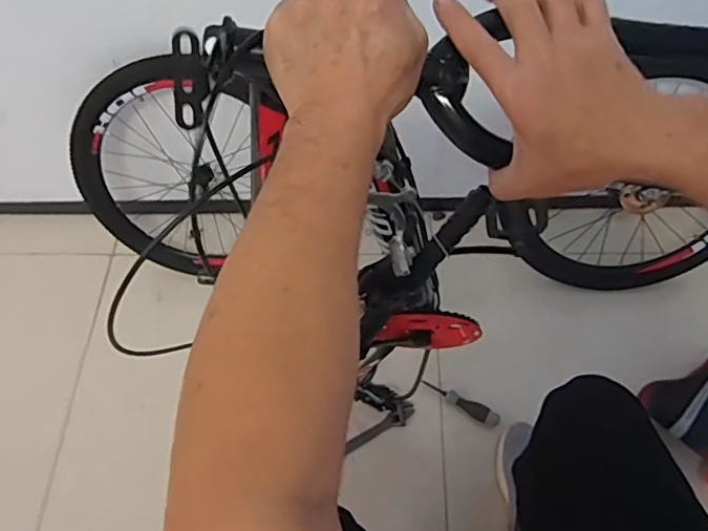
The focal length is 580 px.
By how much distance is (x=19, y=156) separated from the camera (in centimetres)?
135.7

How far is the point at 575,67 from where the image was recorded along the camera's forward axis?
38.3cm

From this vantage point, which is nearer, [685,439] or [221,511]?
[221,511]

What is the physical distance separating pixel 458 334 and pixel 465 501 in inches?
17.75

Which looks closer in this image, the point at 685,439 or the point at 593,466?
the point at 593,466

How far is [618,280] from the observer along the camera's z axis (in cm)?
130.3

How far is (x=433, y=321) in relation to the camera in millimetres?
804

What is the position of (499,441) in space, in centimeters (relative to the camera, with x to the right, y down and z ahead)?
(28.4, 34.3, 115.2)

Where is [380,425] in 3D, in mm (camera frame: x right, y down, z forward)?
(53, 327, 1196)

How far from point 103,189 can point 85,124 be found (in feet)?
0.517

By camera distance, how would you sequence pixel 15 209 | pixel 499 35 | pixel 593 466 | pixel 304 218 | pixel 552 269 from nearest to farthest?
1. pixel 304 218
2. pixel 499 35
3. pixel 593 466
4. pixel 552 269
5. pixel 15 209

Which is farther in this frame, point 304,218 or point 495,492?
point 495,492

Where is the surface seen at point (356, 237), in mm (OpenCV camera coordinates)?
(1, -16, 337)

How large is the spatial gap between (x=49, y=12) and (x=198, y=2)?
0.272 meters

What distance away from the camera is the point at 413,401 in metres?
1.219

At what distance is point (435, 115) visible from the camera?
43.0 centimetres

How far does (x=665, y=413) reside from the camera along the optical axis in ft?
3.604

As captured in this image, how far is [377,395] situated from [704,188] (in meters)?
0.926

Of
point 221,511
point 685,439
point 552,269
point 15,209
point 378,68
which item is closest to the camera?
point 221,511

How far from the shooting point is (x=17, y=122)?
1.252m

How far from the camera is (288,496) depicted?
0.241 m

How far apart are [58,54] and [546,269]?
1.087 m

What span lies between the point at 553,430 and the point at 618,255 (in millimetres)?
734
